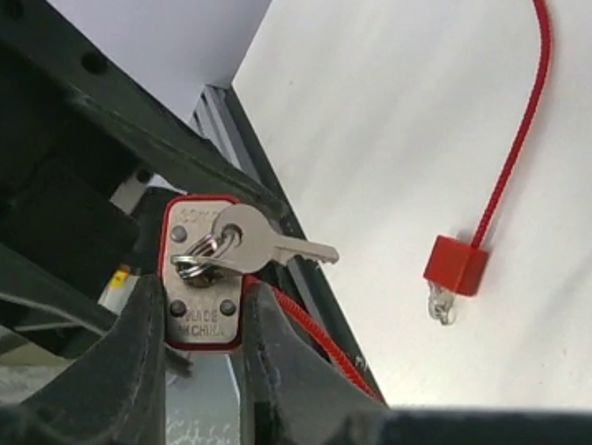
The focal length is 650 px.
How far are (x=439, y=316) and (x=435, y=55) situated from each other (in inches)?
7.84

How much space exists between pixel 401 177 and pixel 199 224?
389 millimetres

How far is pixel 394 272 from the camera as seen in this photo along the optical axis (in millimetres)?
498

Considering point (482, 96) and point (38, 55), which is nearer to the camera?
point (38, 55)

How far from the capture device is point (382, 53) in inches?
22.16

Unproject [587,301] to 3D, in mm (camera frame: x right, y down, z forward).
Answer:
(154, 42, 366)

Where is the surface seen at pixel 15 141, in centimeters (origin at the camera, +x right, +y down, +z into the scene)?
(-9.9, -2.9, 21.8)

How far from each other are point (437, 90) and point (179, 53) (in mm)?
458

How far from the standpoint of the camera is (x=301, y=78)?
0.673m

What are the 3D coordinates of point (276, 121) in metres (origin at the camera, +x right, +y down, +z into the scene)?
(-0.022, -0.109, 0.703)

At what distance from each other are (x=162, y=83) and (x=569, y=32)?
1.918ft

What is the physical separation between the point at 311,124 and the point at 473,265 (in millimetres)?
267

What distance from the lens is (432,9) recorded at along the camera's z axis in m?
0.519

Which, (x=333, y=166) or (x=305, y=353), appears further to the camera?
(x=333, y=166)

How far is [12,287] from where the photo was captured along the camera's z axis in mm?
188

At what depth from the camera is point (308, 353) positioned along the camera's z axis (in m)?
0.093

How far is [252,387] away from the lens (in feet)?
0.267

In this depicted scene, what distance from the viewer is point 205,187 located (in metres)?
0.212

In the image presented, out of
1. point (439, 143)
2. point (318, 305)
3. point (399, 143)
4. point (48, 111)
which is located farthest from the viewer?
point (318, 305)

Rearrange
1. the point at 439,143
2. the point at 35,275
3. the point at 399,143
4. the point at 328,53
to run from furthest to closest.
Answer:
the point at 328,53
the point at 399,143
the point at 439,143
the point at 35,275

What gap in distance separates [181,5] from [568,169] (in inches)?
22.54

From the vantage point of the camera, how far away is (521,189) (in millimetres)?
416

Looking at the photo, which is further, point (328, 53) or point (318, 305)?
point (328, 53)
